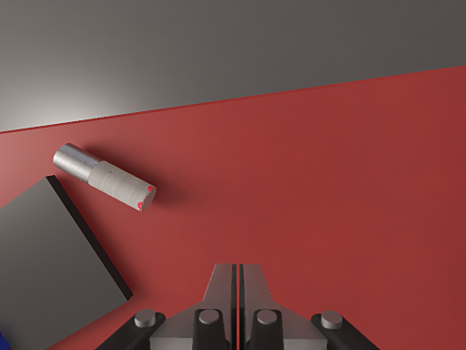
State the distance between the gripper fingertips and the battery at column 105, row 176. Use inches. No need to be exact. 5
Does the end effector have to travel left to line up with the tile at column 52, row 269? Yes.
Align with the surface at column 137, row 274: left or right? left
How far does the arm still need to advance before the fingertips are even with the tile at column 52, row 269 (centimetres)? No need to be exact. 9
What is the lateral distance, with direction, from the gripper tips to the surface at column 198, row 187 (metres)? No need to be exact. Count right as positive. -0.03
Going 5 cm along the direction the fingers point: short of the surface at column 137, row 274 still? Yes.
